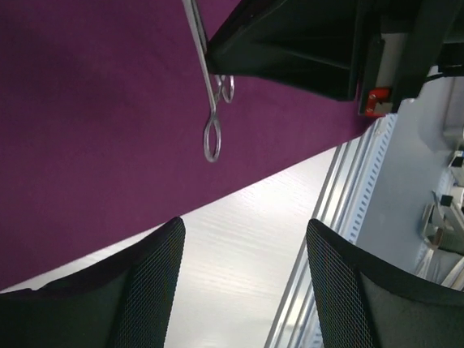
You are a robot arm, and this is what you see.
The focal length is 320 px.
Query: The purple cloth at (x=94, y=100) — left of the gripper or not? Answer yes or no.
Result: Yes.
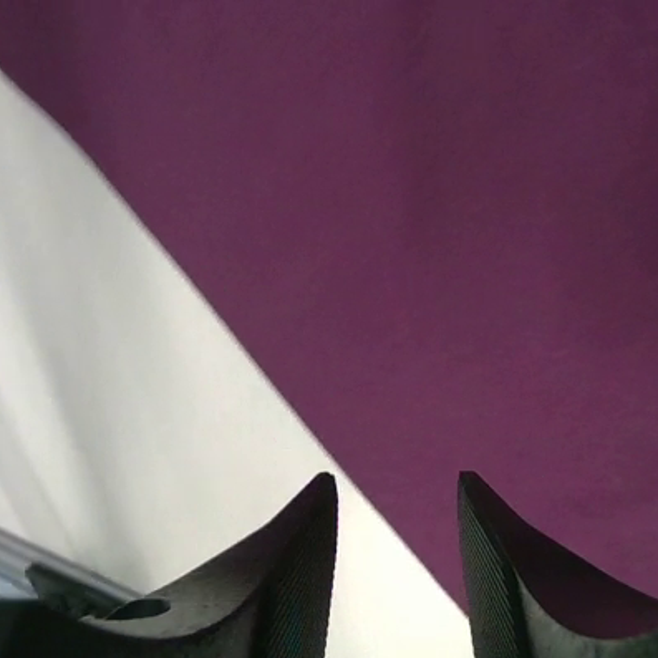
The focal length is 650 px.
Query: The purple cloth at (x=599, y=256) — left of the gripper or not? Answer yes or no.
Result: No.
